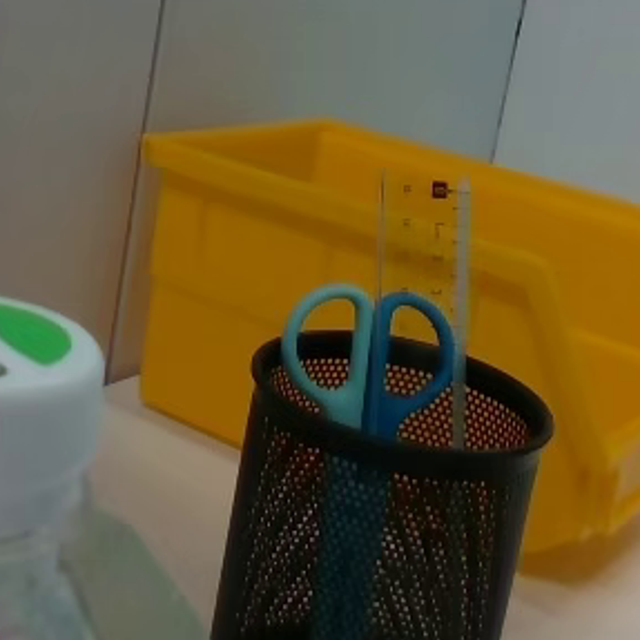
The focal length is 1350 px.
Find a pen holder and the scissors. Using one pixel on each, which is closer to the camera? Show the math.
Pen holder: at (371, 549), depth: about 34.1 cm
Scissors: at (360, 404), depth: about 38.6 cm
Compare the depths: 34.1 < 38.6
Answer: pen holder
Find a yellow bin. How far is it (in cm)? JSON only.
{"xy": [589, 304], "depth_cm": 59.3}
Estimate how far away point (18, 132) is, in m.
0.53
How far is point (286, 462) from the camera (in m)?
0.35
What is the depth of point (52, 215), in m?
0.56
